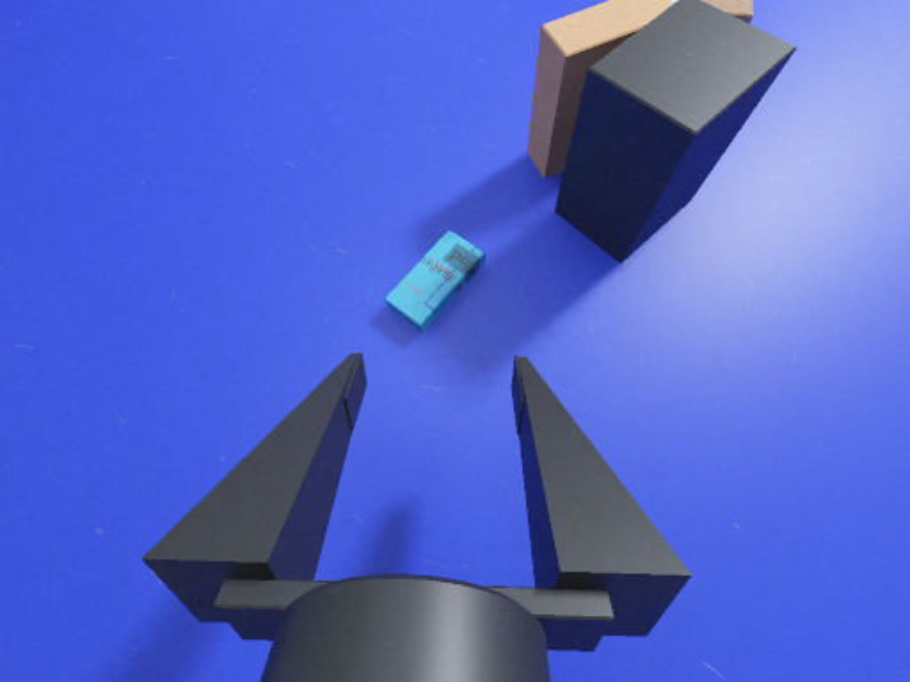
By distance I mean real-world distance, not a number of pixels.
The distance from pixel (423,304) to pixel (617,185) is 117 millimetres.
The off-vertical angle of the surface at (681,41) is 90°.
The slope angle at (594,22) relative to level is 0°.
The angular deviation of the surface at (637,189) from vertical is 0°.
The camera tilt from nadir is 21°.
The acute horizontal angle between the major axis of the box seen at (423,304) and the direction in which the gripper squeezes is 52°.
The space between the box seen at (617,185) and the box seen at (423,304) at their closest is 57 millimetres.
